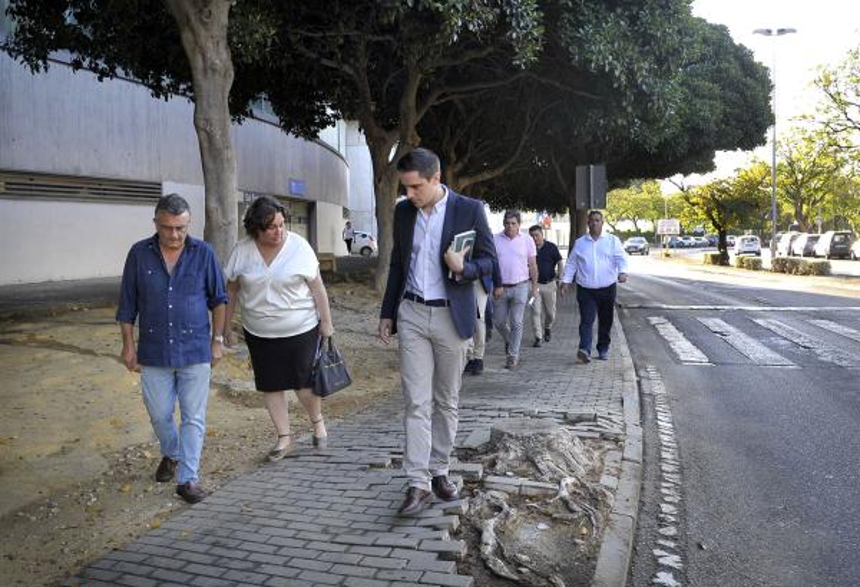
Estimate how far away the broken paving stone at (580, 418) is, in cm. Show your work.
Opposite edges: (564, 417), (597, 417)
Physical size ≈ 26.1 cm
Size in the image = 597 - 564 = 33 px
Focal length ≈ 790 px
Depth = focal length · physical size / size in the image = 790 · 26.1 / 33 = 624.8 cm
